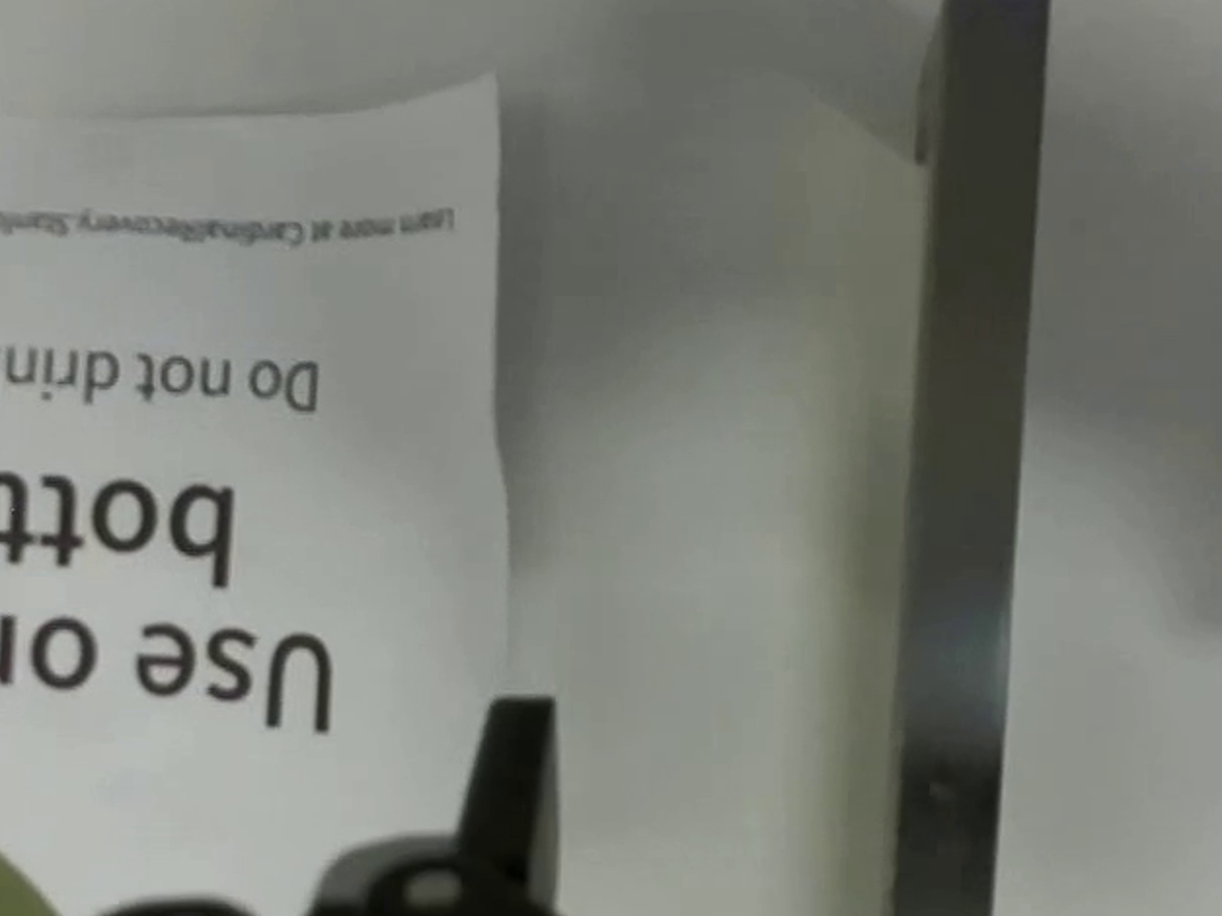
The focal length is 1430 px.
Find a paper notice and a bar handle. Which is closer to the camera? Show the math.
Paper notice: pixel (182, 542), depth ≈ 20.0 cm
Bar handle: pixel (969, 474), depth ≈ 17.5 cm
Comparison: 17.5 < 20.0
Closer to the camera: bar handle
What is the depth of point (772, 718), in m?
0.196
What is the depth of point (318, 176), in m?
0.201
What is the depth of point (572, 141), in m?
0.200
